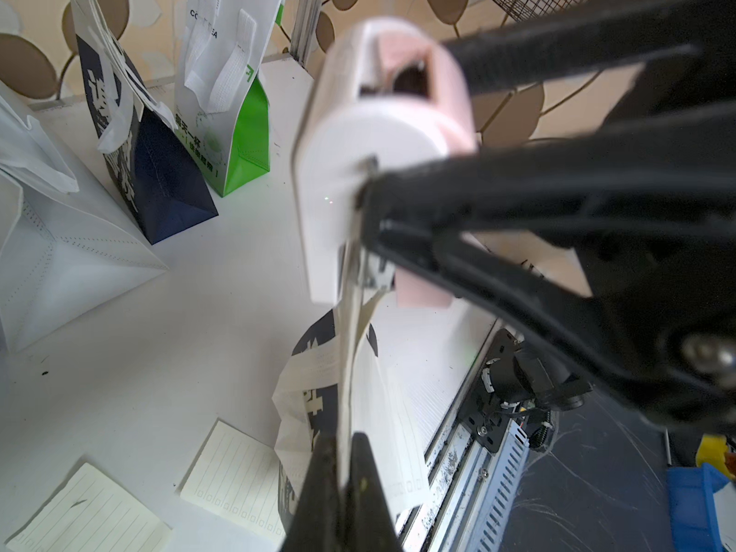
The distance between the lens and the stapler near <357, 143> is 5.6 cm.
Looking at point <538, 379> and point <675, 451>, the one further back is point <675, 451>.
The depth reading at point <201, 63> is 36.4 cm.
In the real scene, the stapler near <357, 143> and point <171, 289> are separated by 39.8 cm, point to point.
